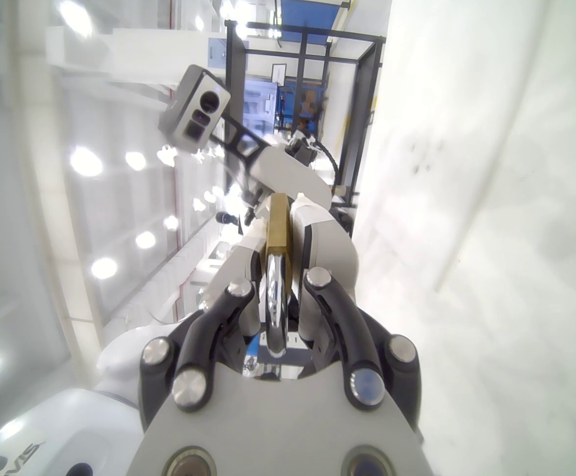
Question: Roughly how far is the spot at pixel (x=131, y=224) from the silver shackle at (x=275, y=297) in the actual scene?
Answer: Roughly 441 centimetres.

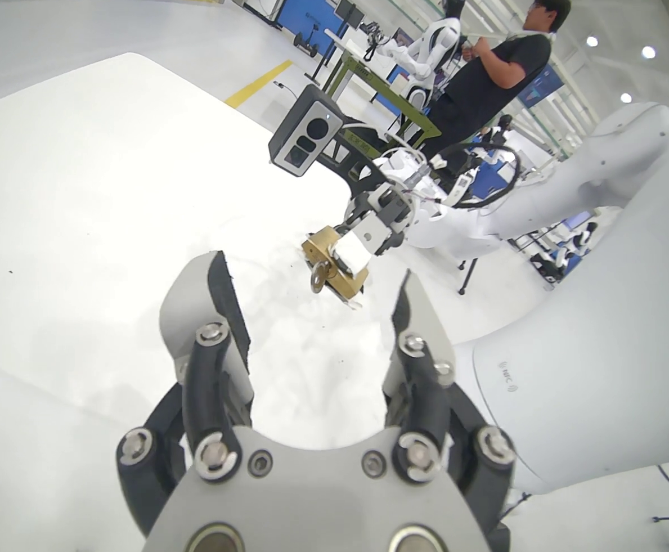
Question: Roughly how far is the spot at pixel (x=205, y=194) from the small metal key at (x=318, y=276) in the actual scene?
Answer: Roughly 31 centimetres.

